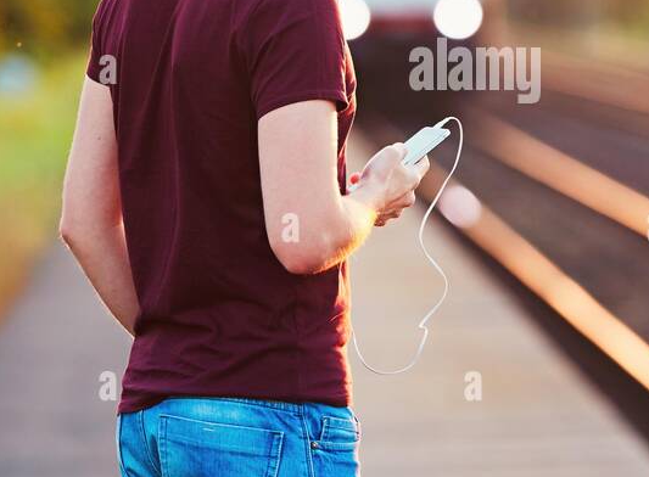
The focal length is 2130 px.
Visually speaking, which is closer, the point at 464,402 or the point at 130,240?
the point at 130,240

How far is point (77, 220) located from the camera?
10.2ft

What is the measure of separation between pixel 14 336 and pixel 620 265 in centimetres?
486

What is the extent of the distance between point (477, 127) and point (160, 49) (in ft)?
87.3

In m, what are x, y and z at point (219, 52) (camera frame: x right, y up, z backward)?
(-0.14, 0.24, -2.81)

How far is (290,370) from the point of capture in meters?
2.92

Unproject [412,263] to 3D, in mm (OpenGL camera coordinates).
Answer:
(578, -165, -14084)

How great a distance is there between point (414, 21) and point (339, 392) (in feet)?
84.7

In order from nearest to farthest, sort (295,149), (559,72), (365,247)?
(295,149), (365,247), (559,72)

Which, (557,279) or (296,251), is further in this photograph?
(557,279)

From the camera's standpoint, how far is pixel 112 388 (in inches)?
321

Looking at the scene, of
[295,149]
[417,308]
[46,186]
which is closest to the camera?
[295,149]

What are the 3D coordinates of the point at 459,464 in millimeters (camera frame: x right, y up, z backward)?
(510, -850, -8070)

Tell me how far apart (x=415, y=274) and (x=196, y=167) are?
35.3 feet

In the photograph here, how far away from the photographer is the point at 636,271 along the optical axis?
558 inches

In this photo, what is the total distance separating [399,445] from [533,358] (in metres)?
2.10

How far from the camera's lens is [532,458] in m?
8.15

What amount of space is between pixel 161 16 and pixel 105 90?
17 cm

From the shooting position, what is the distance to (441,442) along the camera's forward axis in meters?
8.49

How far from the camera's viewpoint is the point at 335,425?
9.77 feet

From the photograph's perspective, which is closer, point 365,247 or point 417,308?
point 417,308

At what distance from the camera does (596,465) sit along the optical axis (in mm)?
7968

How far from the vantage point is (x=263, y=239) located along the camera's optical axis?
2872 millimetres
